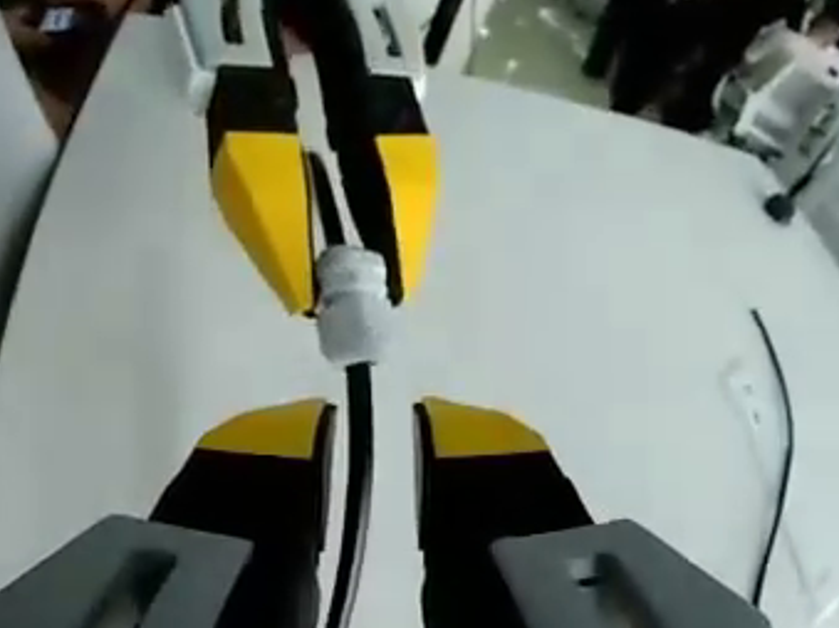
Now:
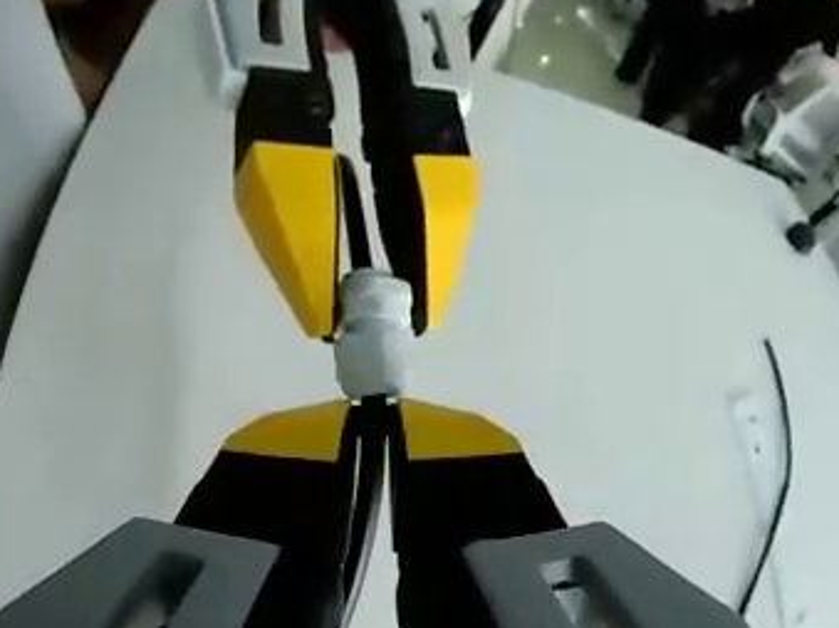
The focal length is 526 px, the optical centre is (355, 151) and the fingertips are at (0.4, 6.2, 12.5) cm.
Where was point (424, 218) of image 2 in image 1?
[390, 194]
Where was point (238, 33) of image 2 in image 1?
[204, 38]
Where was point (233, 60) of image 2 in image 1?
[201, 62]
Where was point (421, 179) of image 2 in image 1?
[384, 157]
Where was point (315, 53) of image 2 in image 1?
[276, 51]
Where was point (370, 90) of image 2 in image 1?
[330, 85]
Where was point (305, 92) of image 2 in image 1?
[269, 85]
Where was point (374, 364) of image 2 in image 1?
[356, 333]
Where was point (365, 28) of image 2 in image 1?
[321, 27]
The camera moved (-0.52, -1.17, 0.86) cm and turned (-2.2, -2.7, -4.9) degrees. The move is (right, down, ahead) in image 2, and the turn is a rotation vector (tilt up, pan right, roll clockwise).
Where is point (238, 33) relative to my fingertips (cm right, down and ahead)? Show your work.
In image 1: (204, 38)
Lens distortion: too large to triangulate
Depth ≈ 14.3 cm
Right of the camera ≈ -3.3 cm
Down from the camera ≈ -3.3 cm
From the fingertips = (right, down, depth) - fingertips = (-3.3, -3.3, 14.3) - (0.4, 6.2, 12.5) = (-3.7, -9.5, 1.8) cm
Would closing now pinch that exact spot? no
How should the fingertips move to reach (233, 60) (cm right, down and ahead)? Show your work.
In image 1: (201, 62)
Lens distortion: too large to triangulate
Depth ≈ 14.1 cm
Right of the camera = (x - centre x) * depth / focal length = (233 - 355) * 14.1 / 526 = -3.3 cm
Down from the camera = (y - centre y) * depth / focal length = (60 - 151) * 14.1 / 526 = -2.4 cm
From the fingertips = (right, down, depth) - fingertips = (-3.3, -2.4, 14.1) - (0.4, 6.2, 12.5) = (-3.7, -8.6, 1.6) cm
Would closing now pinch that exact spot? no
